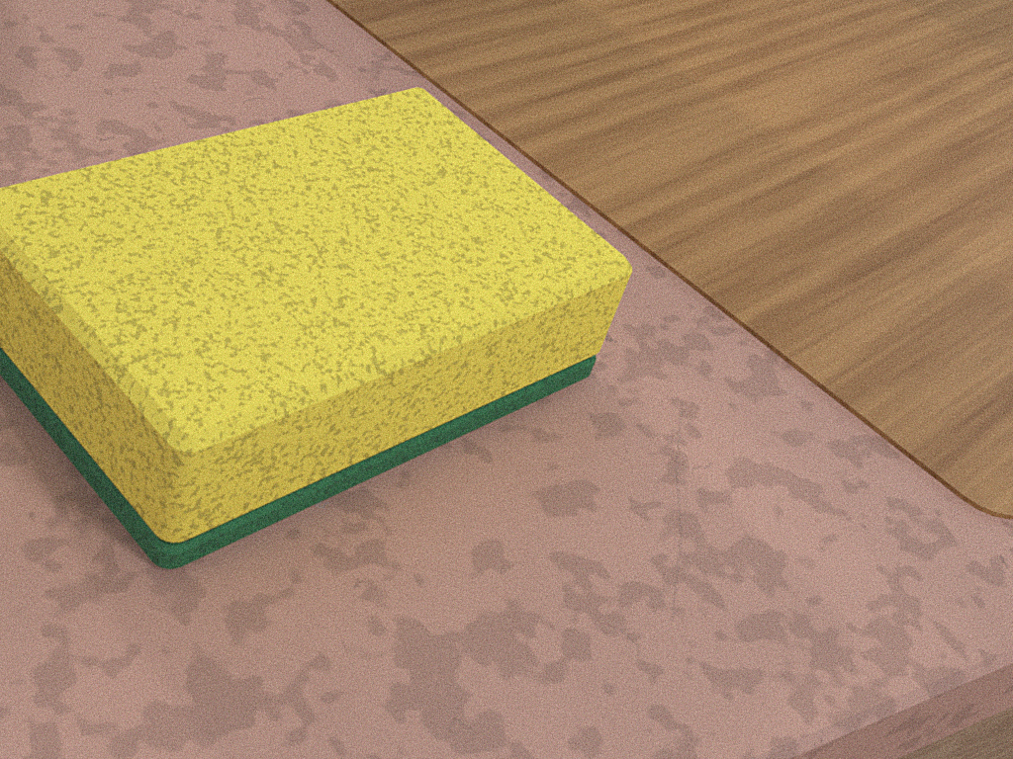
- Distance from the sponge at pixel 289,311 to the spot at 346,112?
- Close to 6.8 centimeters.
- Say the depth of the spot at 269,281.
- It's 24.6 centimeters away.
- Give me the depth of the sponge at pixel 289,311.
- It's roughly 24.2 centimeters from the lens.
